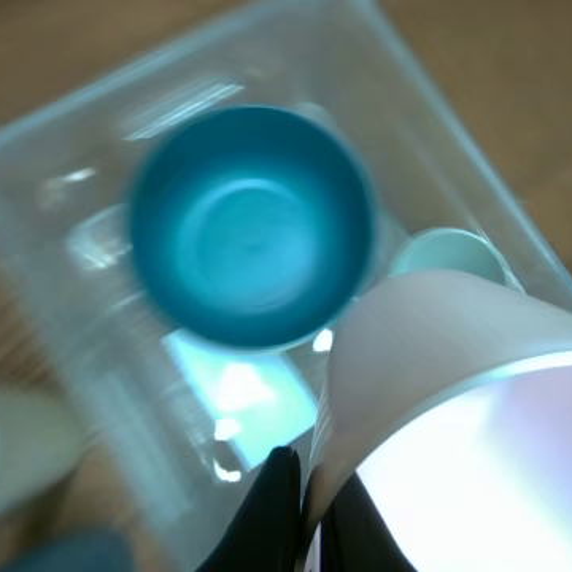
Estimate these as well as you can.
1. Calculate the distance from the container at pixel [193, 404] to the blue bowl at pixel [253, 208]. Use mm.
Approximately 160 millimeters
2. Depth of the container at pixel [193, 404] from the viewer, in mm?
Approximately 403 millimeters
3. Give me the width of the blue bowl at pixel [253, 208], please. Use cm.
Approximately 16.4 centimeters
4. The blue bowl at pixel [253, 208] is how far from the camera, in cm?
Approximately 40.5 centimeters
